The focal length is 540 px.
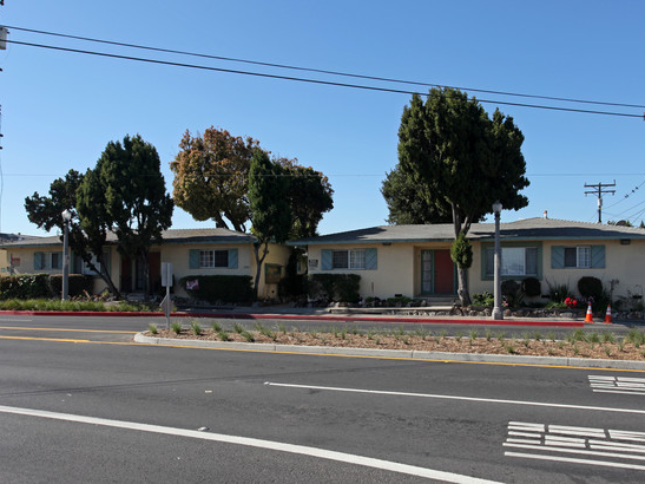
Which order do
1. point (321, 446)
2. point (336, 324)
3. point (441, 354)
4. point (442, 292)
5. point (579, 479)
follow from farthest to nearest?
point (442, 292) → point (336, 324) → point (441, 354) → point (321, 446) → point (579, 479)

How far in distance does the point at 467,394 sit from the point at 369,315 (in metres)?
14.0

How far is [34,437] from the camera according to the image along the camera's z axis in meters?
5.96

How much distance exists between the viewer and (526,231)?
75.0ft

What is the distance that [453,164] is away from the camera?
20634 millimetres

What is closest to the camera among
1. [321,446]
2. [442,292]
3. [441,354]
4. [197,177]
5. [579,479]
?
[579,479]

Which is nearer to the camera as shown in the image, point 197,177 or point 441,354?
point 441,354

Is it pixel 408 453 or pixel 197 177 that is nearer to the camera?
pixel 408 453

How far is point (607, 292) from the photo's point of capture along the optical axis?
21.3 m

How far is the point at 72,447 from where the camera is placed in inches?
221

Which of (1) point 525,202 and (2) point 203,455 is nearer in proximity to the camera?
(2) point 203,455

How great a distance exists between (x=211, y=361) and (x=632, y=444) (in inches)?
290

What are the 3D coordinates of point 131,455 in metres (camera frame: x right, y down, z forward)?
(-1.87, 2.09, 5.37)

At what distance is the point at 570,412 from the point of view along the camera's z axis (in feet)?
22.3

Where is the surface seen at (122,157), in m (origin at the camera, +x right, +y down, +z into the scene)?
(-9.26, -3.90, 25.28)

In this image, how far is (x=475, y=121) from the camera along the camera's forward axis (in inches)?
831

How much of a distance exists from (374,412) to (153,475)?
2948 millimetres

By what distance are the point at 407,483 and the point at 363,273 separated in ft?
66.8

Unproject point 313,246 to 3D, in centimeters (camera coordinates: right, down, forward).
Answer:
(-44, 19, 2573)

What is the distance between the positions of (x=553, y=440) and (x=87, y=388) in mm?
6582

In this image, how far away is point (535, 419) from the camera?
6495 mm

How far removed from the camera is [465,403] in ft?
23.9

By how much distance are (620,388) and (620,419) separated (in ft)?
6.09
